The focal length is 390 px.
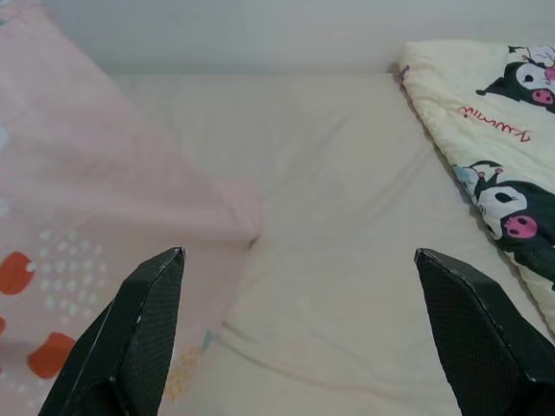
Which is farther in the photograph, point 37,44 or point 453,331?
point 37,44

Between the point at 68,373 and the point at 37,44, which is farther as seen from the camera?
the point at 37,44

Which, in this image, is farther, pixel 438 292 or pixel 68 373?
pixel 438 292

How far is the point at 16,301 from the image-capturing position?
0.793 ft

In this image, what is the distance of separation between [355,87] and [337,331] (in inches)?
24.59

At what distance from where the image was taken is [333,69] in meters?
0.974

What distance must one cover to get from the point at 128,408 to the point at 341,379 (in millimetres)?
449

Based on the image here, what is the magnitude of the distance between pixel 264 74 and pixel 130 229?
27.72 inches

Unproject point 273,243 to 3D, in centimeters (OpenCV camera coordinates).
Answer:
(-0.7, 5.5, 60.8)

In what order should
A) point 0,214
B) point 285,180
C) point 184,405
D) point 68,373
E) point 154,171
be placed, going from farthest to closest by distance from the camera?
point 285,180
point 184,405
point 154,171
point 0,214
point 68,373

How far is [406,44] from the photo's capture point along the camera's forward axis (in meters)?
0.949

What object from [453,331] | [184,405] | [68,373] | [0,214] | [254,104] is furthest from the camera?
[254,104]

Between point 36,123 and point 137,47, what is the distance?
69.4 cm

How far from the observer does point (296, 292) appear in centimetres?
55.2

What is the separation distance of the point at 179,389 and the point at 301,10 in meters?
0.794

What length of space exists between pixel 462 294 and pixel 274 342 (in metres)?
0.438

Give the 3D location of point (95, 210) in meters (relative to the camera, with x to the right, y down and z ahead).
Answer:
(-0.143, 0.002, 0.302)

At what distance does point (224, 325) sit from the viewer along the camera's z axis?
502 mm

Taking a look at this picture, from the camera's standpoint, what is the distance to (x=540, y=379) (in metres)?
0.065

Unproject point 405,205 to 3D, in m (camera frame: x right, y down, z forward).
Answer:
(0.226, -0.005, 0.692)

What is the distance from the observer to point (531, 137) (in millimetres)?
798

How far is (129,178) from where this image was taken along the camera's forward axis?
1.080 feet

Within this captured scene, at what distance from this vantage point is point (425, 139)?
2.718ft
